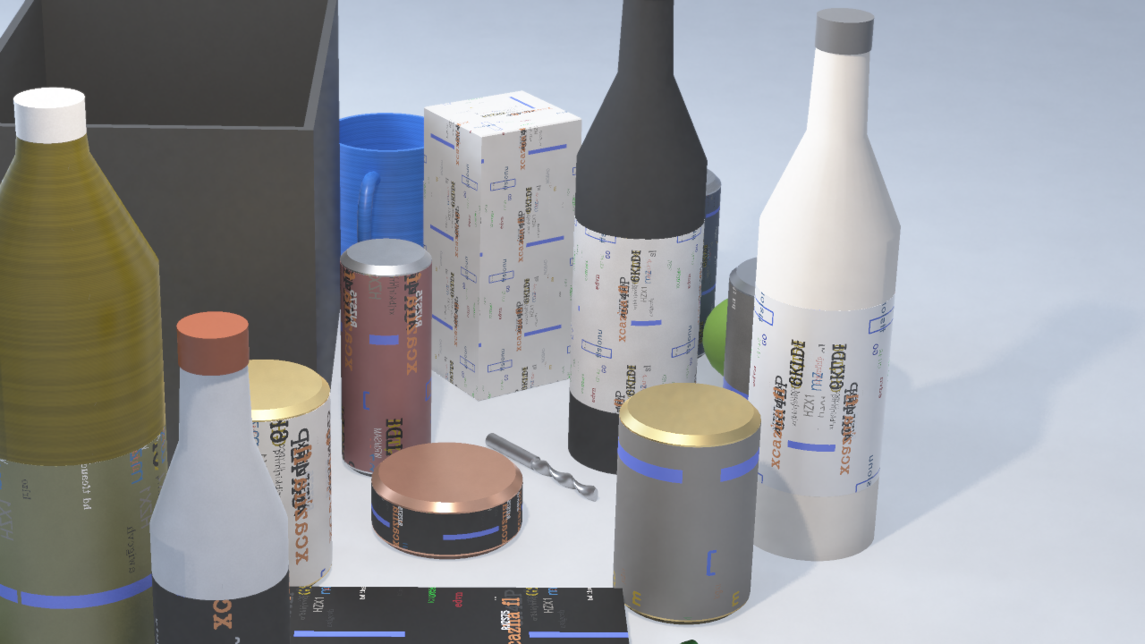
Operator: distance camera the bottle located at (825,316)
Report lengths in centimeters. A rough figure will do. Number only.
Robot: 125
Operator: Estimate the camera's range to the can located at (446,500). Report lengths in centimeters. A rough figure will do. Number only.
Robot: 128
Operator: dist the bottle located at (825,316) to the can located at (446,500), in centimeters? A rough figure will do. Number only.
Robot: 23
Operator: Range to the spot at pixel (1037,116), in centimeters? A rough figure will do. Number only.
Robot: 209
